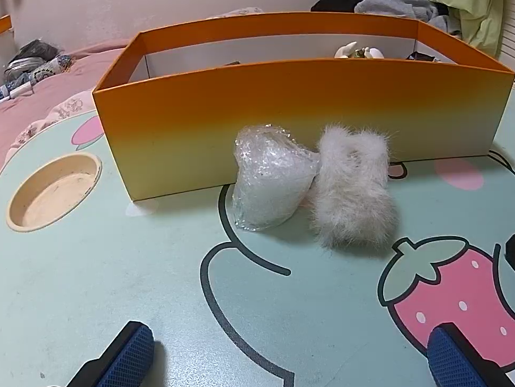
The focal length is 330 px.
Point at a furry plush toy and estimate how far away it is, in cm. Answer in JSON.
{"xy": [351, 199], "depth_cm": 12.6}
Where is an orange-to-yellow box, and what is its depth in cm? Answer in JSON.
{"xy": [174, 101], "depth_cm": 13.0}
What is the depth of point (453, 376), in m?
0.085
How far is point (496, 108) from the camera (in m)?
0.170
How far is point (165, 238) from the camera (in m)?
0.149
